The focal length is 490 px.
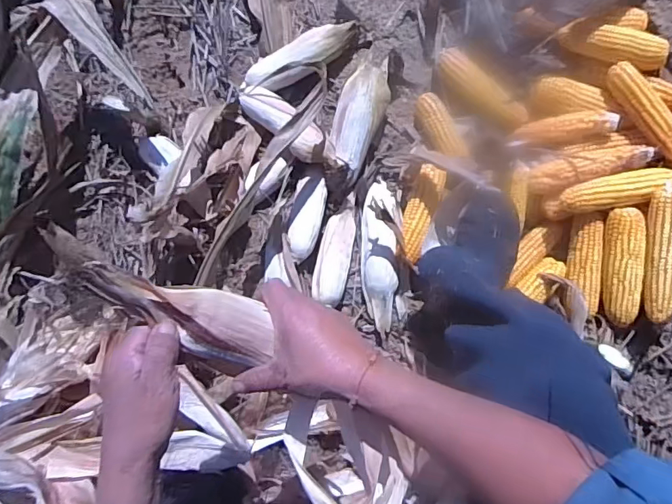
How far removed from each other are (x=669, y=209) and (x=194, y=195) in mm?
725

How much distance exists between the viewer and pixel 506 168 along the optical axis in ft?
2.69

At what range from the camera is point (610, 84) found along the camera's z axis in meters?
0.75

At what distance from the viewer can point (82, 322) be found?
29.81 inches

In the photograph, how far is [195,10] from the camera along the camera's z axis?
0.88 m

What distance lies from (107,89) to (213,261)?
463mm

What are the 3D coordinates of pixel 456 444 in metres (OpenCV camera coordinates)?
(0.086, 0.137, 0.348)

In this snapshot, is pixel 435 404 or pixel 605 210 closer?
pixel 435 404

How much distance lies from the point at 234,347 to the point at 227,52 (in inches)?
26.61

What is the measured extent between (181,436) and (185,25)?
702 millimetres

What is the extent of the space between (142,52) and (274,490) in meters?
0.81

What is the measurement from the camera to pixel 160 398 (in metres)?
0.35

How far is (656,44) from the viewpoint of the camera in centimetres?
73.8

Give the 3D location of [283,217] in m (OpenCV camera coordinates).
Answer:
(-0.090, -0.060, 0.845)

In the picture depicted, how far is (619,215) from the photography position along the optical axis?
0.73 metres

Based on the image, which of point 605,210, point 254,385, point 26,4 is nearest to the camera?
point 254,385

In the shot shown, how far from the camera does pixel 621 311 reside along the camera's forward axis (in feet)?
2.48

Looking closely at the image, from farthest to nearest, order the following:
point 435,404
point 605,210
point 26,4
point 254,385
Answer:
1. point 26,4
2. point 605,210
3. point 254,385
4. point 435,404

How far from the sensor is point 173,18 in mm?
893

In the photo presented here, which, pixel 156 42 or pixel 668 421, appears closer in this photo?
pixel 668 421

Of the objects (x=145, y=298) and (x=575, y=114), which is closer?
(x=145, y=298)

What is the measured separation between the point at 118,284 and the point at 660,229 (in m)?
0.72

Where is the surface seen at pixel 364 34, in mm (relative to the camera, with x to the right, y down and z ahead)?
(51, -393, 887)
